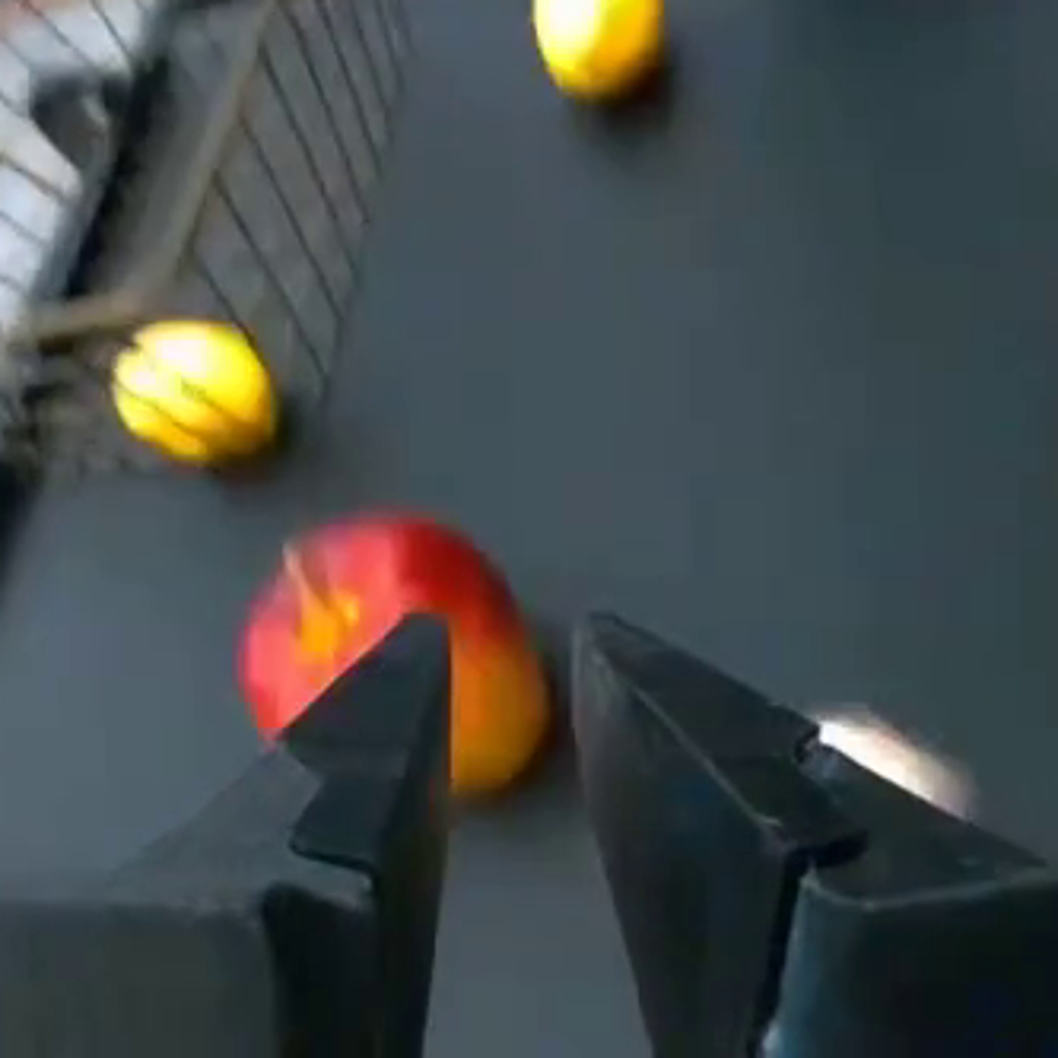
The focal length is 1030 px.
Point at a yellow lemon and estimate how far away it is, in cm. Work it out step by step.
Position in the image: (595, 7)
Endpoints: (535, 12), (662, 12)
Size in pixels = 662 - 535 = 127 px
Actual size ≈ 4.9 cm
Depth = focal length × actual size / size in pixels = 1030 × 4.9 / 127 = 39.7 cm
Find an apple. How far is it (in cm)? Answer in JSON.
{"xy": [386, 567], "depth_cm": 26.1}
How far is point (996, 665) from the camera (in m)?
0.26
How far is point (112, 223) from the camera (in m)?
0.54
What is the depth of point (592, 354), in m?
0.37
